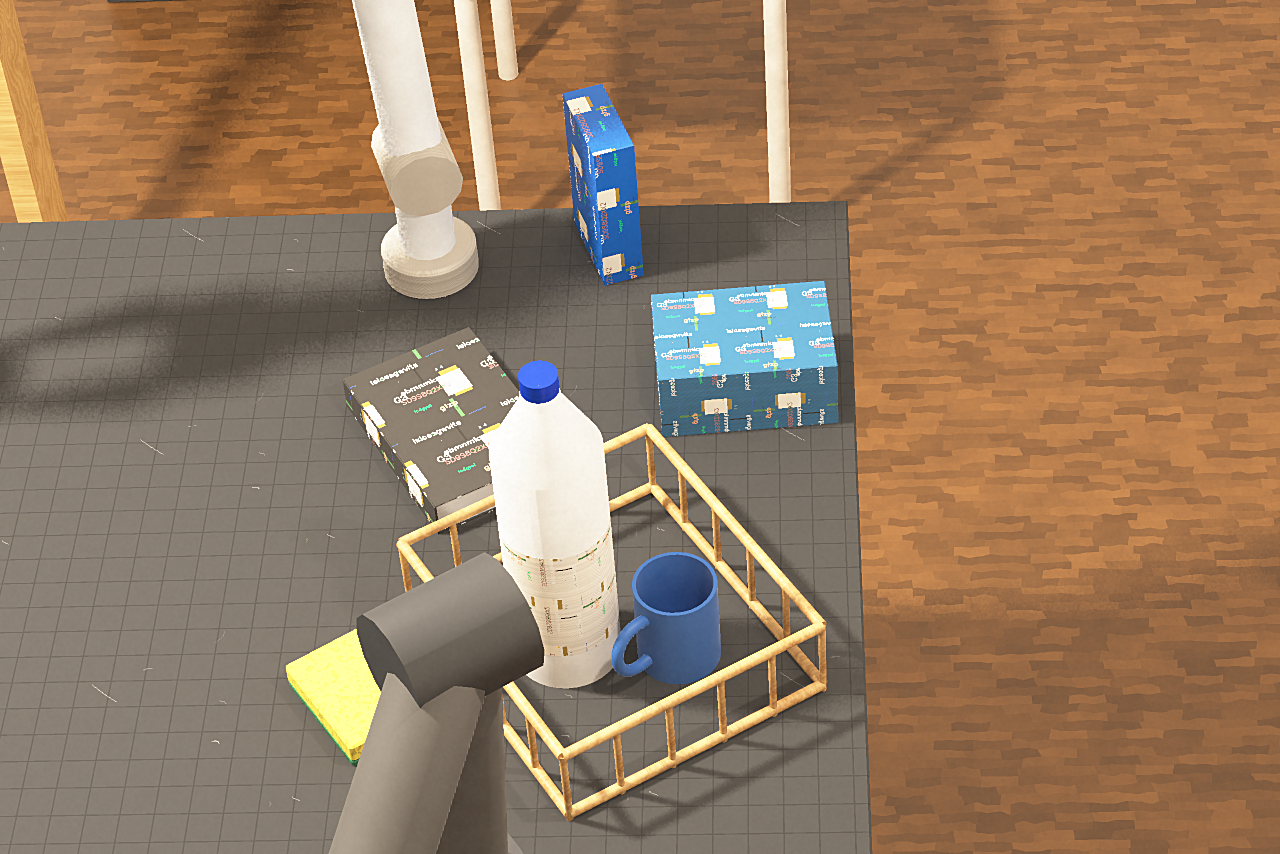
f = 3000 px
In camera coordinates, the box @ 745,358 has a depth of 2.58 m.
The picture puts the mug @ 672,620 at a depth of 2.37 m.
In this image, the depth of the book @ 436,420 is roughly 2.60 m.
Measured from the camera, the bottle @ 557,527 is 2.29 m away.
The distance between the camera and the spot at 595,624 comes out to 2.38 m.
